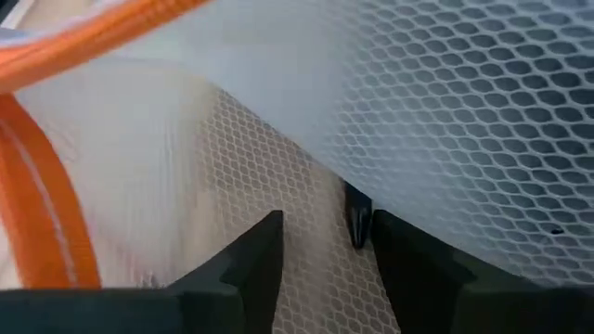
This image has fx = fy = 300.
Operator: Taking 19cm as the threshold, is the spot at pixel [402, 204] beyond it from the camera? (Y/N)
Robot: N
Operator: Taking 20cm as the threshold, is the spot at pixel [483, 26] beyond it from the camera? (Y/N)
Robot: N
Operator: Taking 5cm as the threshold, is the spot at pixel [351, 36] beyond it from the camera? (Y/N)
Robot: Y
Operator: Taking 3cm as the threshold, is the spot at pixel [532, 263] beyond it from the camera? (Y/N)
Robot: Y
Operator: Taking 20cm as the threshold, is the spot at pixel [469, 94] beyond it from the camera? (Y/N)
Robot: N
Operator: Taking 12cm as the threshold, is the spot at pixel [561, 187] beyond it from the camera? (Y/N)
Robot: N
